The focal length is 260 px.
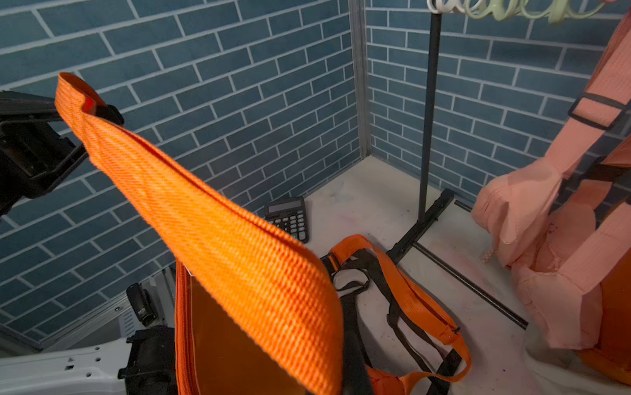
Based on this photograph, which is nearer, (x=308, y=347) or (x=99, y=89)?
(x=308, y=347)

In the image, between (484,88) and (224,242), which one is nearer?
(224,242)

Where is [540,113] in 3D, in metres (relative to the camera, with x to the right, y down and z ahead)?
(0.448, -0.156, 0.488)

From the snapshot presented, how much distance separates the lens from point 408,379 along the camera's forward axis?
0.379 m

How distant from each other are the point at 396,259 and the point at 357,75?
539mm

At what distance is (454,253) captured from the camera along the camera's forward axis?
610 mm

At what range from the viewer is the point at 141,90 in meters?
0.531

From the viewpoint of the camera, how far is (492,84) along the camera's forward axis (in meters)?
0.535

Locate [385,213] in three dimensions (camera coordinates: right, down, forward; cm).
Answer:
(20.4, 4.2, 74.4)

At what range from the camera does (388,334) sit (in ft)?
1.680

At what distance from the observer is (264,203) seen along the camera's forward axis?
82.9 centimetres

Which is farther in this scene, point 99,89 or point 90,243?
point 90,243

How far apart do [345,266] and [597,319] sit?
0.425m

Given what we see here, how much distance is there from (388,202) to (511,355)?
42.9cm

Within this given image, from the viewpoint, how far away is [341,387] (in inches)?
2.69

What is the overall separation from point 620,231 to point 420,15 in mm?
550

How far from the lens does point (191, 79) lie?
572 millimetres
